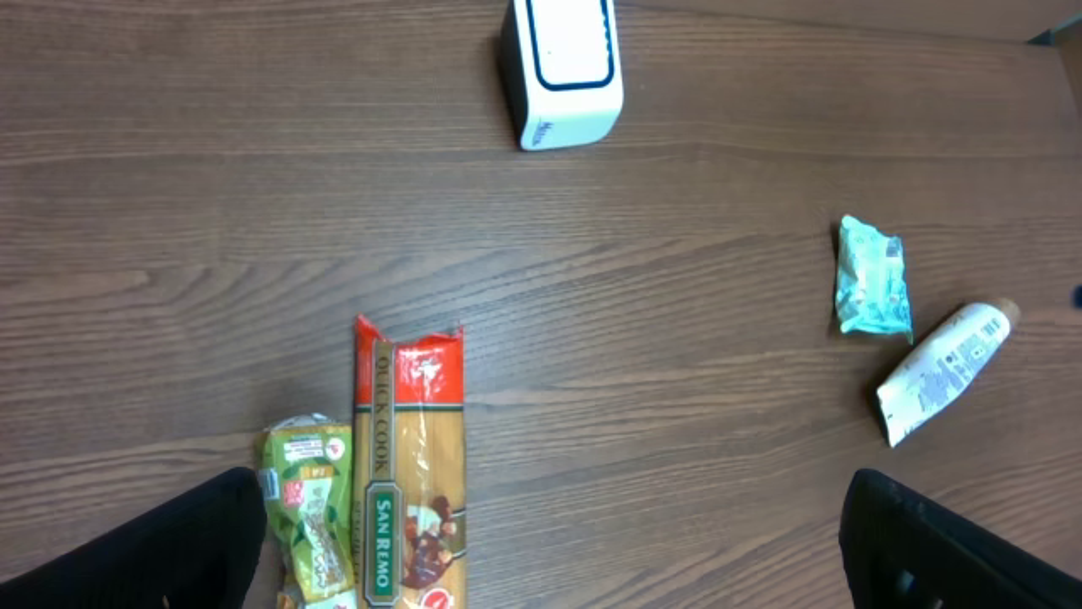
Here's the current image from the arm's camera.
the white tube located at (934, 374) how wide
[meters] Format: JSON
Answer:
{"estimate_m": 0.060}
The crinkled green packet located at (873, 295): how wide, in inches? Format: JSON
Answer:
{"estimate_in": 2.8}
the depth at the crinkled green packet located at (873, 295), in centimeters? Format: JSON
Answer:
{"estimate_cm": 56.2}
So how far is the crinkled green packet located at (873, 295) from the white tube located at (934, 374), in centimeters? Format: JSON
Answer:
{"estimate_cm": 10.1}
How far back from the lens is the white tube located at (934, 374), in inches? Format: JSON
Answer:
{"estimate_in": 21.9}
